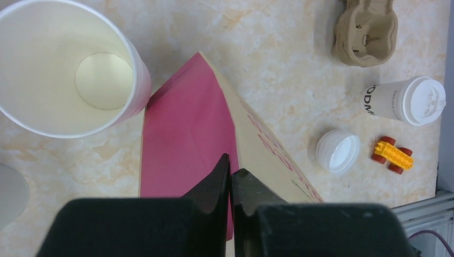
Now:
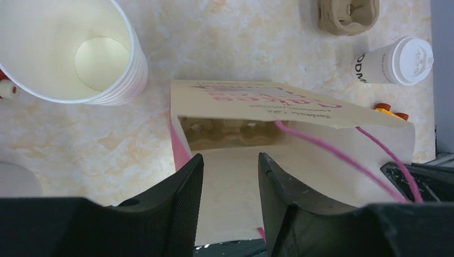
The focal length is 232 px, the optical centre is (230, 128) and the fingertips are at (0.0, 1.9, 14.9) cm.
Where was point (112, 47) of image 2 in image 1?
[115, 64]
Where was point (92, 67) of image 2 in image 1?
[93, 84]
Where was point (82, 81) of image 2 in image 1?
[82, 98]
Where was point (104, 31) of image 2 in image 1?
[106, 47]
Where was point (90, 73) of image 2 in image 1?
[91, 89]
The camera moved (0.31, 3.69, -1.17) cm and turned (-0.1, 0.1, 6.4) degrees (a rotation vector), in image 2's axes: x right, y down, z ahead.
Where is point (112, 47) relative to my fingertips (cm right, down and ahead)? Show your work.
Match in image 1: (115, 64)
Lens distortion: small
Without the rotation = (115, 64) rotated by (0.1, -0.1, -6.4) degrees = (108, 77)
Parallax in y = 77 − 47 = 30 px
Pixels from centre = 77 − 128 = -51 px
Depth = (focal length × move down − pixels from centre × move ahead) ÷ parallax = (232 × 3.69 − (-51) × (-1.17)) ÷ 30 = (856.08 − 59.67) ÷ 30 = 796.41 ÷ 30 = 26.5 cm
Right of the camera ≈ -13.6 cm
Down from the camera ≈ -9.4 cm
Offset = (right, down, depth) − fingertips = (-13.6, -9.4, 26.5) − (0.0, 1.9, 14.9) = (-13.6, -11.3, 11.6) cm
Between the fingers? no
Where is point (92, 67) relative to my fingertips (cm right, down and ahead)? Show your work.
Match in image 1: (93, 84)
Lens distortion: small
Without the rotation = (93, 84) rotated by (0.1, -0.1, -6.4) degrees = (88, 99)
Parallax in y = 99 − 67 = 32 px
Pixels from centre = 99 − 128 = -29 px
Depth = (focal length × move down − pixels from centre × move ahead) ÷ parallax = (232 × 3.69 − (-29) × (-1.17)) ÷ 32 = (856.08 − 33.93) ÷ 32 = 822.15 ÷ 32 = 25.7 cm
Right of the camera ≈ -15.5 cm
Down from the camera ≈ -6.8 cm
Offset = (right, down, depth) − fingertips = (-15.5, -6.8, 25.7) − (0.0, 1.9, 14.9) = (-15.5, -8.7, 10.8) cm
Between the fingers? no
